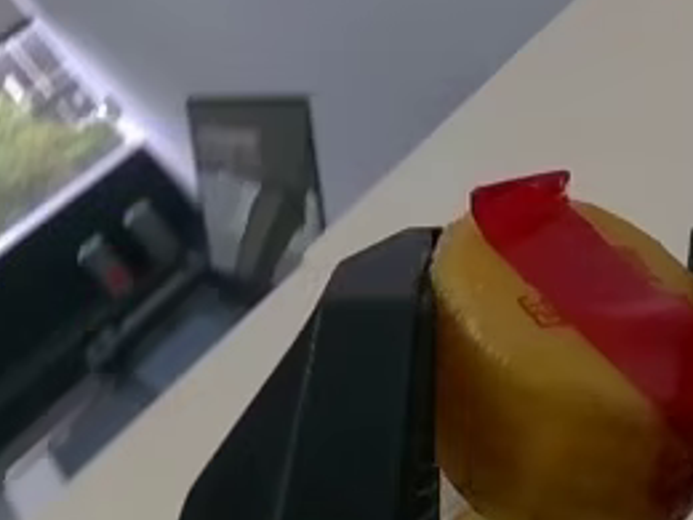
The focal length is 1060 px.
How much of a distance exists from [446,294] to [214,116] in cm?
95.9

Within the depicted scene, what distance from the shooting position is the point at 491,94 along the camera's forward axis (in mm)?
763

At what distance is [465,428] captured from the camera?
82 mm

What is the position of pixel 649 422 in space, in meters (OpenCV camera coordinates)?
(0.022, 0.012, 0.075)

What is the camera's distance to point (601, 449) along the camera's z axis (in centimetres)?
7.6

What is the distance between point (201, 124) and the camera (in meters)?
1.05

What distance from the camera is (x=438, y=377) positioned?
0.274 ft

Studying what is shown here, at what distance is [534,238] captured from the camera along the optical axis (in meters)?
0.09

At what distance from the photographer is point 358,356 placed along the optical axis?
2.86 inches

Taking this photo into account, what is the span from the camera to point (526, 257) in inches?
3.38

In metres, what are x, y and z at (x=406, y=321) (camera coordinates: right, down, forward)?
(0.004, 0.004, 0.075)

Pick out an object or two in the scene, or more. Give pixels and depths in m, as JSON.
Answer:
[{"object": "yellow cap", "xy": [571, 372], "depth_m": 0.077}]
